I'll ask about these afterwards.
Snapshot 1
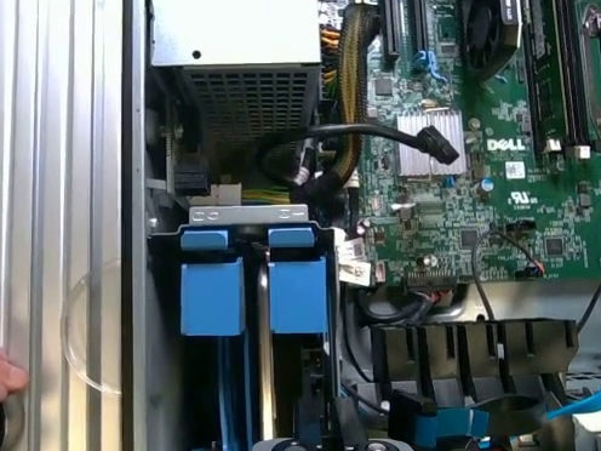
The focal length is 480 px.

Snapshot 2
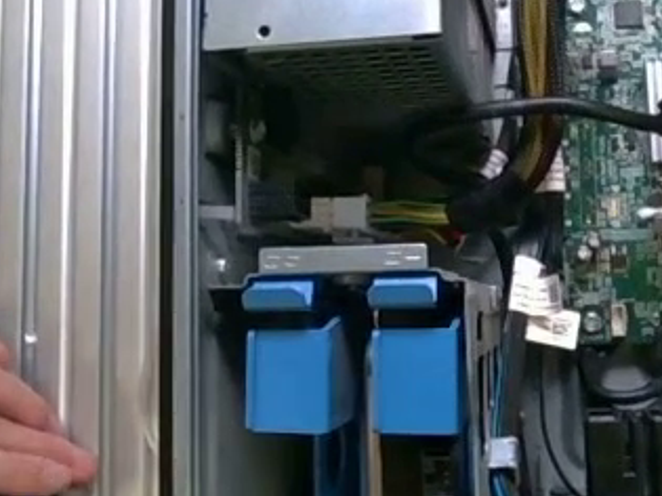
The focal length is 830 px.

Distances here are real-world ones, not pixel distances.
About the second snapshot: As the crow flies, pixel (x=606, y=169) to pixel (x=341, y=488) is 17.6 centimeters.
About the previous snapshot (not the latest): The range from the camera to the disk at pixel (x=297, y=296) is 17.6 centimeters.
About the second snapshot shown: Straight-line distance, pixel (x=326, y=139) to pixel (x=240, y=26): 7.4 centimeters.
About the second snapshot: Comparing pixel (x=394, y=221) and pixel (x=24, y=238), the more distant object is pixel (x=24, y=238).
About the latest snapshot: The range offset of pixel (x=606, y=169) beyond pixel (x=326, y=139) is 4.5 centimeters.
